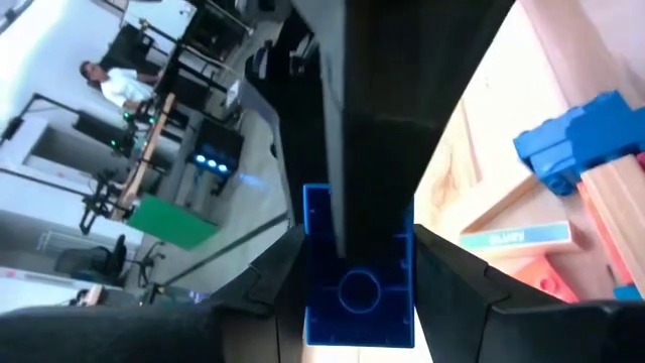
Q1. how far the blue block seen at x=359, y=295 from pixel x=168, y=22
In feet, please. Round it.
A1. 17 feet.

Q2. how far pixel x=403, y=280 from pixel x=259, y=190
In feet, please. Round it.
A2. 9 feet.

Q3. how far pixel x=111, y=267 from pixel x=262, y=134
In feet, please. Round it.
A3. 9 feet.

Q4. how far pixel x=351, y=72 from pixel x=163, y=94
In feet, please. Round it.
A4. 14 feet.

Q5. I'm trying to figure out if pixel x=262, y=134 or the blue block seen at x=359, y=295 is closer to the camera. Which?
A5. The blue block seen at x=359, y=295.

